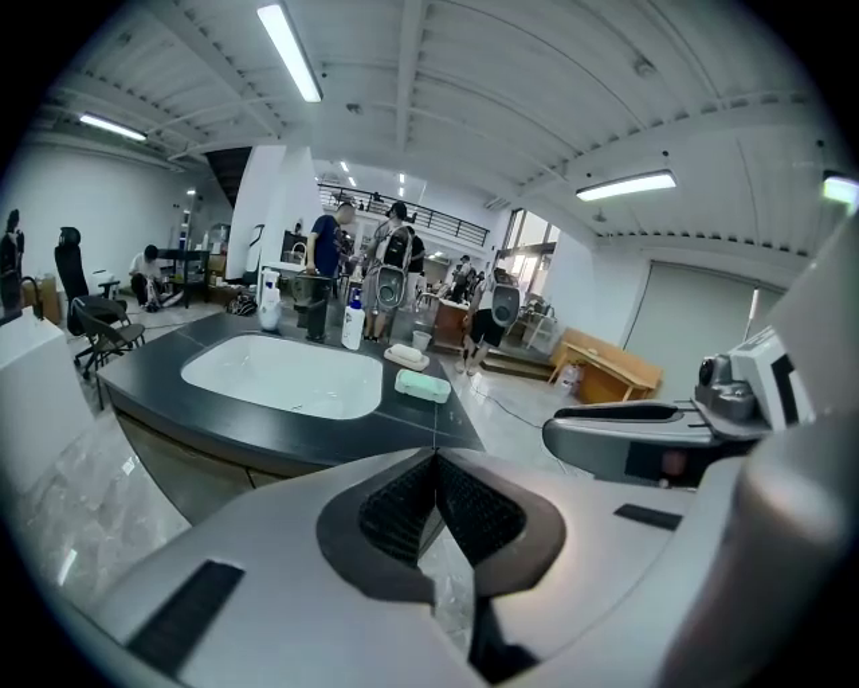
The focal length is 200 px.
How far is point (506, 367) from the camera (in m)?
3.010
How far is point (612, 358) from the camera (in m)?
2.579
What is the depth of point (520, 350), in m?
3.696
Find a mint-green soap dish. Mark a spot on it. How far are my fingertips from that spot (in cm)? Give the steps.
Where the fingertips would meet: at (446, 442), depth ≈ 11.0 cm
Mint-green soap dish: at (422, 384), depth ≈ 43.6 cm
Forward = object depth − fingertip depth = 43.6 − 11.0 = 32.6 cm
Right of the fingertips ≈ -3.2 cm
Down from the fingertips ≈ 2.5 cm
Distance = √(forward² + right² + down²) = √(32.6² + (-3.2)² + 2.5²) = 32.9 cm
